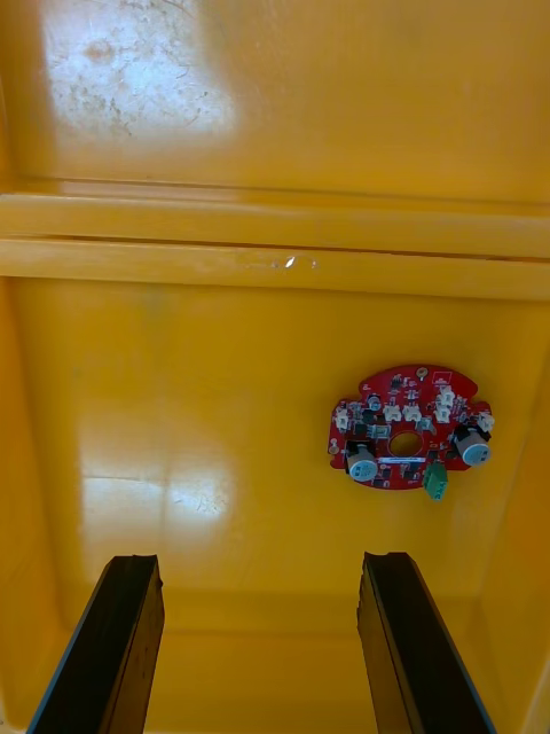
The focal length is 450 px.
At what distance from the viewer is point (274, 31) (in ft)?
0.659

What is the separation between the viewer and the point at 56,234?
0.170 metres

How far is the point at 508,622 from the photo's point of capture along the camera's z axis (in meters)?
0.290

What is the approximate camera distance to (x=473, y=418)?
0.254 meters

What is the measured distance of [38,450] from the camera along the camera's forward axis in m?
0.276

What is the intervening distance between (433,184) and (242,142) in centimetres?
9.7

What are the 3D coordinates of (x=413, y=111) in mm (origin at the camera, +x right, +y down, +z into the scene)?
(71, -116, 212)

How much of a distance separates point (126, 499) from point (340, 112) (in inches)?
10.01

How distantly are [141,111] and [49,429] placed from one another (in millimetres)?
185

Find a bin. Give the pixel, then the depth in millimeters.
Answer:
[228,380], 259 millimeters

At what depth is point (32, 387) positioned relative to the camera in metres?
0.261

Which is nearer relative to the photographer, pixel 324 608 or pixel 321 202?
pixel 321 202

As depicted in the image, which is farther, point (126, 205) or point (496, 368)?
point (496, 368)

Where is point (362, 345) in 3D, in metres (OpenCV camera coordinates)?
(0.055, -0.006, 0.251)

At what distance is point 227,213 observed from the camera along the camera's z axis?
6.62 inches

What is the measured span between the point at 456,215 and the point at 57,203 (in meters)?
0.149

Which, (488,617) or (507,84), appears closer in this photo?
(507,84)

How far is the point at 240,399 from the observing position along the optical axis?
0.263 meters
